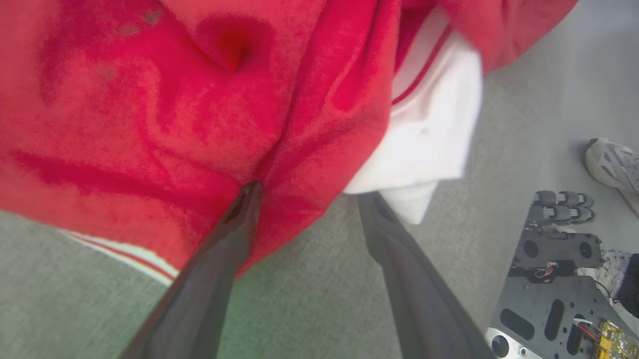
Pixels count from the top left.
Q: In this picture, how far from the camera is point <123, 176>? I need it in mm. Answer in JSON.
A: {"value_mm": 85}
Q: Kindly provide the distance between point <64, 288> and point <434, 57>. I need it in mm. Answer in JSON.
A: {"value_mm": 158}
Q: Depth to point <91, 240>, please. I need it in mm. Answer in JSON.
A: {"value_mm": 83}
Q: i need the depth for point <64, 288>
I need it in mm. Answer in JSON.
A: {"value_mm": 80}
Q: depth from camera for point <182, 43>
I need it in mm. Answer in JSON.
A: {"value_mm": 90}
